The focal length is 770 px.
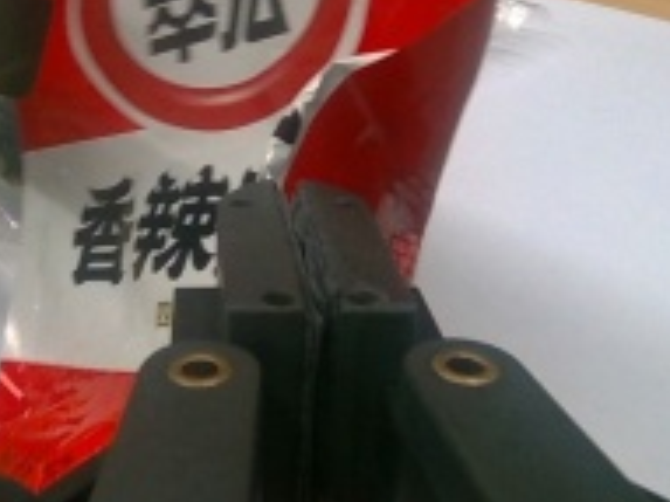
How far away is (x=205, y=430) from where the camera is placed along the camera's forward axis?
61 millimetres

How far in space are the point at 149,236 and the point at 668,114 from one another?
9.69 inches

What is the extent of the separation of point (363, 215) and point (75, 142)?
0.098 meters

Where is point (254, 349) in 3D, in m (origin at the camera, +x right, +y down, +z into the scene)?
(-0.008, 0.010, 0.078)

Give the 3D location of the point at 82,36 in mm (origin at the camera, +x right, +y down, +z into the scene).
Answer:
(-56, -48, 162)

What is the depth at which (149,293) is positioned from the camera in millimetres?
163

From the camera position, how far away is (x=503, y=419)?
66 millimetres

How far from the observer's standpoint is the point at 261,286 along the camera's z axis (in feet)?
0.269

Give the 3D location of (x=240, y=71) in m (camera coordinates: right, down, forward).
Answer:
(-0.019, -0.036, 0.150)

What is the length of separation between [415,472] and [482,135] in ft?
0.853

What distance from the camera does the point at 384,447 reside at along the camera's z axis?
81 millimetres

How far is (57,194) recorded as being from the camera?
0.568 ft

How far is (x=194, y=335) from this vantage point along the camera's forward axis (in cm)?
8.5

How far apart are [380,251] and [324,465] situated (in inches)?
0.96

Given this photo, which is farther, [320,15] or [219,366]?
[320,15]

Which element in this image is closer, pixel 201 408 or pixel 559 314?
pixel 201 408

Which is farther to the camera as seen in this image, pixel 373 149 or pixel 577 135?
pixel 577 135

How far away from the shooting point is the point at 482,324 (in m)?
0.243

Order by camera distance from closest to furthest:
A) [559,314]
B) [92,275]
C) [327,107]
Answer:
[327,107]
[92,275]
[559,314]

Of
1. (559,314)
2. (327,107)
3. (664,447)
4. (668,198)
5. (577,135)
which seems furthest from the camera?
(577,135)

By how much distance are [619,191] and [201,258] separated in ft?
0.618

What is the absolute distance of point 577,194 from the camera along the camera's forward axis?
29.1cm
